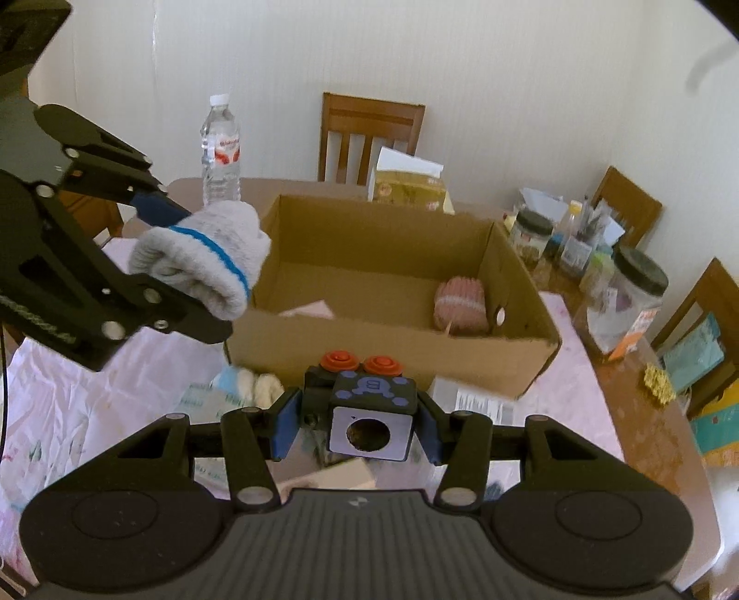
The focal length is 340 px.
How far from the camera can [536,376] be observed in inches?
11.63

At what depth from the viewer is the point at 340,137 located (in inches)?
47.35

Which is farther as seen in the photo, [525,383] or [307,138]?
[307,138]

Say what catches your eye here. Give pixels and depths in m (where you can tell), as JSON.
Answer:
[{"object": "pink cloth", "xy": [93, 406], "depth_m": 0.265}, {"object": "box", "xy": [393, 351]}, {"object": "water bottle", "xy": [221, 150]}]

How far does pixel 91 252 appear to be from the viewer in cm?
8.5

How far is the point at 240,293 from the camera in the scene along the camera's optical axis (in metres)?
0.132

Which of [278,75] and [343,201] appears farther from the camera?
[278,75]

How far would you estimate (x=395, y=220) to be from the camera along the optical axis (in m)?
0.425

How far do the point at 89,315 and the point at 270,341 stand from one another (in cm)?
19.2

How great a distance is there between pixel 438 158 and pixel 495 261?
1035 millimetres

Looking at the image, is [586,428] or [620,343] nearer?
[586,428]

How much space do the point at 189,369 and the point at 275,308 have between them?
0.422 feet

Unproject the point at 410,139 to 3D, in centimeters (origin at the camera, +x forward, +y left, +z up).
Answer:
(117.3, -20.2, 67.1)

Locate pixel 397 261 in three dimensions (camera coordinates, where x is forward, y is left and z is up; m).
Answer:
(0.465, -0.055, 0.076)

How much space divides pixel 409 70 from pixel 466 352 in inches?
47.89

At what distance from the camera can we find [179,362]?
0.327 metres

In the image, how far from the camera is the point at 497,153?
121.8 centimetres

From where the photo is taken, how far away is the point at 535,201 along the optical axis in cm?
114.3
